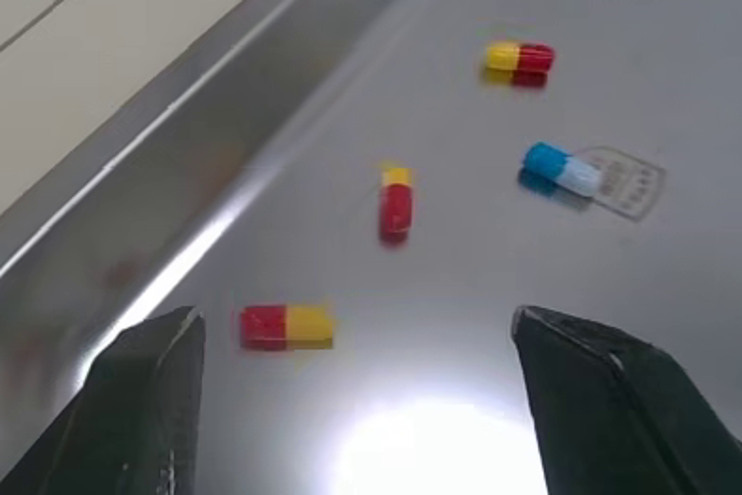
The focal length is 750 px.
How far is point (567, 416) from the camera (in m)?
0.086
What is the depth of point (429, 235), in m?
0.177
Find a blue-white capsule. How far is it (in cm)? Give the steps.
Pixel: (544, 159)
Opposite edges: (527, 152), (599, 186)
Size in the image = √((599 - 527)² + (186 - 152)²) = 80 px
Actual size ≈ 1.9 cm
Depth = focal length · actual size / size in the image = 750 · 1.9 / 80 = 17.8 cm
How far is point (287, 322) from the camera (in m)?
0.163
